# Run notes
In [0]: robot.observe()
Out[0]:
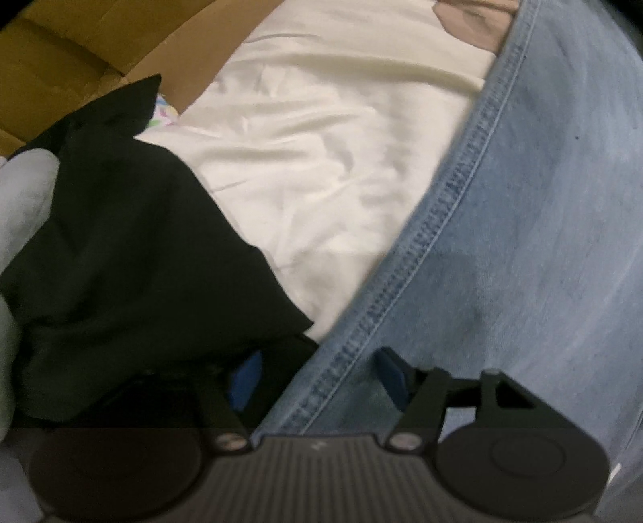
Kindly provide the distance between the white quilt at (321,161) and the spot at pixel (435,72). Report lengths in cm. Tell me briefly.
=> Around 10.7cm, point to point.
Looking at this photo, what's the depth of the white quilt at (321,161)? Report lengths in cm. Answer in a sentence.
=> It's about 17.0cm away.
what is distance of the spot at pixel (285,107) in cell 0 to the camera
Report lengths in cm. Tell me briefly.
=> Around 17.3cm.
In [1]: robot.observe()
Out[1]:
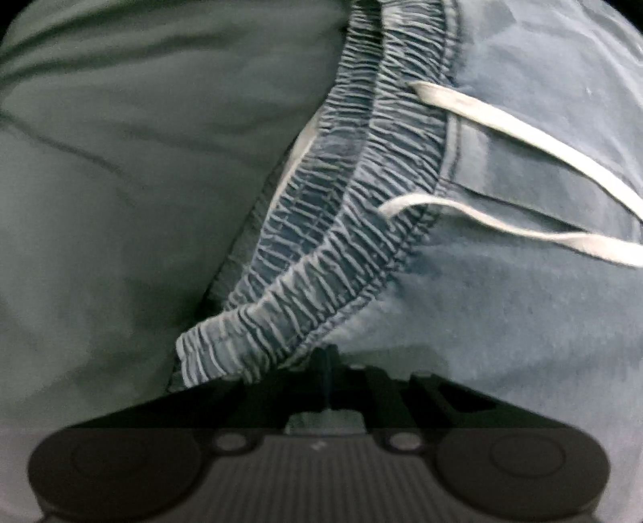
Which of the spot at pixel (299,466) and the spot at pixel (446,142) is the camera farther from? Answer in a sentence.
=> The spot at pixel (446,142) is farther.
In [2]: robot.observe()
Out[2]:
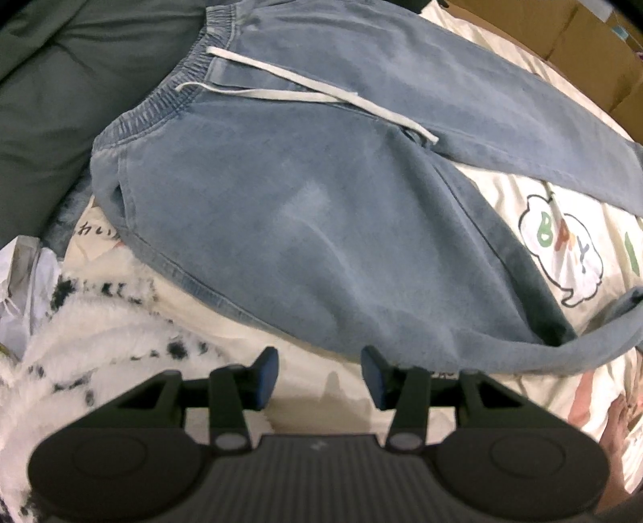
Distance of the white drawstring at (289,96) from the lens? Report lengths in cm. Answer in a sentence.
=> It's roughly 27.4cm from the lens.
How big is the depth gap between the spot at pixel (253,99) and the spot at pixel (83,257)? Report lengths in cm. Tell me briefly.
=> 4.5cm.
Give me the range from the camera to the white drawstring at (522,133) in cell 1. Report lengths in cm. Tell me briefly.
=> Approximately 10.0cm.
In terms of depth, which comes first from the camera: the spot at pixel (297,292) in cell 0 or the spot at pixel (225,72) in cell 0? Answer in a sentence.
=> The spot at pixel (297,292) in cell 0 is closest.
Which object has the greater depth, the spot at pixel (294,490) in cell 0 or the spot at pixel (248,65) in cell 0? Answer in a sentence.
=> I think the spot at pixel (248,65) in cell 0.
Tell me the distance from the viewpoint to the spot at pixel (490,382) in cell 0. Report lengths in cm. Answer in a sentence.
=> The depth is 8.1cm.
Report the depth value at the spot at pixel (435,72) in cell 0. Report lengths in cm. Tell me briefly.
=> Somewhere near 15.9cm.
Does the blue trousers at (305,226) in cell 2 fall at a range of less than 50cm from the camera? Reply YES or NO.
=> YES
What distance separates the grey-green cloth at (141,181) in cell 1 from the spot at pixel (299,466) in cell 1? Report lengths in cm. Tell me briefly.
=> 11.1cm
